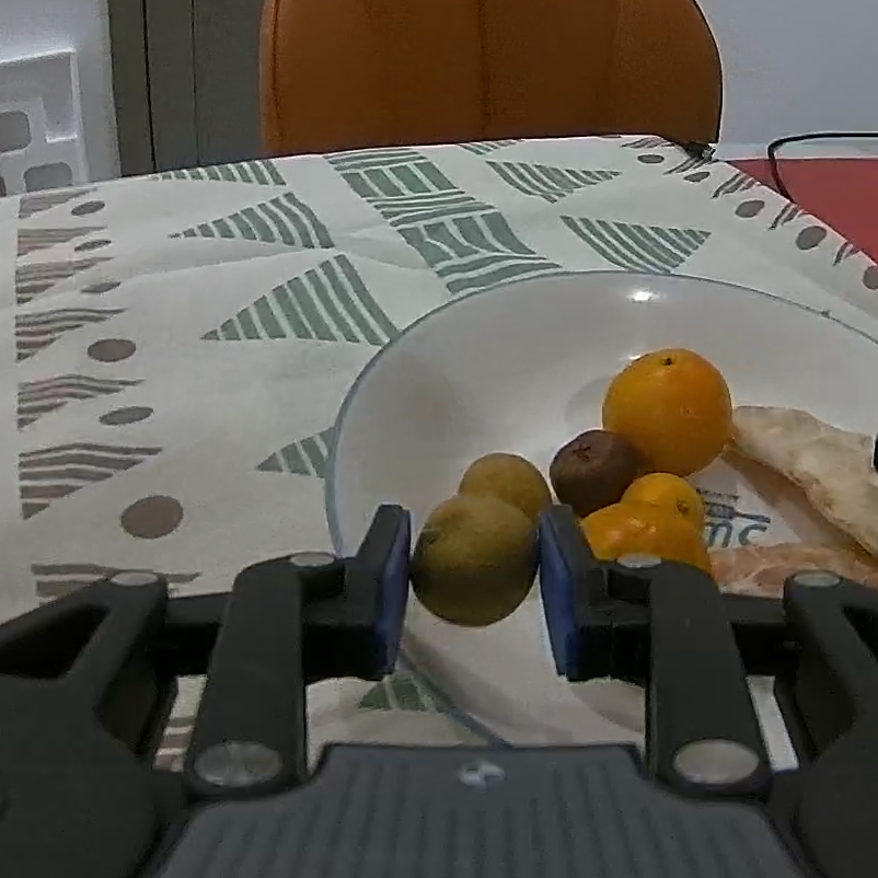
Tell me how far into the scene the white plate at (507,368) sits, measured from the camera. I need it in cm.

26.5 cm

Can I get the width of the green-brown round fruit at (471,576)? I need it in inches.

0.8 in

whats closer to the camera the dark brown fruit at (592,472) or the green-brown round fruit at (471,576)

The green-brown round fruit

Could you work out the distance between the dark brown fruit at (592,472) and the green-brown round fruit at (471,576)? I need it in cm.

10.6 cm

